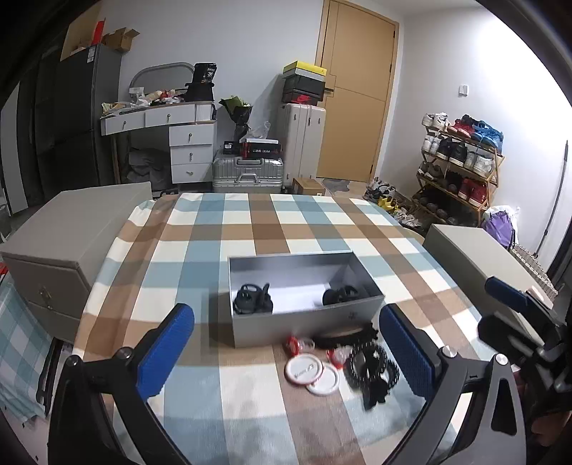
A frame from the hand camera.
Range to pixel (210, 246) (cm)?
38.7 centimetres
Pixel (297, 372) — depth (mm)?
211 millimetres
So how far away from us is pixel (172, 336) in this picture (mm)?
80 millimetres
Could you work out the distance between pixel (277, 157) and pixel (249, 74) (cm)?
97.7 centimetres
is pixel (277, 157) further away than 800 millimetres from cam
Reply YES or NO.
YES
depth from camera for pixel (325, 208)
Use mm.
588 millimetres
